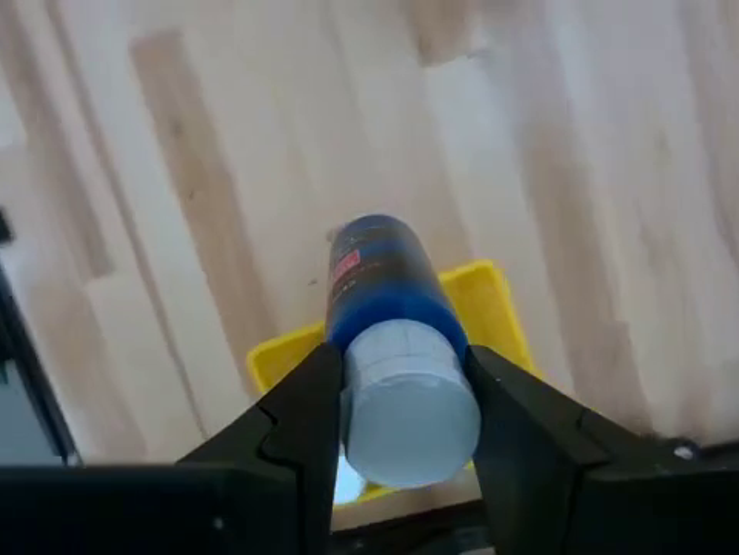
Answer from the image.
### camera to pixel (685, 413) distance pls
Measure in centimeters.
Approx. 34.4 cm

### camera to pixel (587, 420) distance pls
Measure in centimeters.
Approx. 7.0 cm

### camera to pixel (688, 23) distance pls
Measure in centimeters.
Approx. 30.3 cm

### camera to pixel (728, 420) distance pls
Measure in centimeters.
Approx. 34.3 cm

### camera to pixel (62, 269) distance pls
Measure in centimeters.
Approx. 34.6 cm

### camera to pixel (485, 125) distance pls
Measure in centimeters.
Approx. 31.8 cm

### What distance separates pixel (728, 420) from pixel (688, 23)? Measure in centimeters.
Approx. 25.7 cm

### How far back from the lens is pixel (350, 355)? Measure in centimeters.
Approx. 10.0 cm

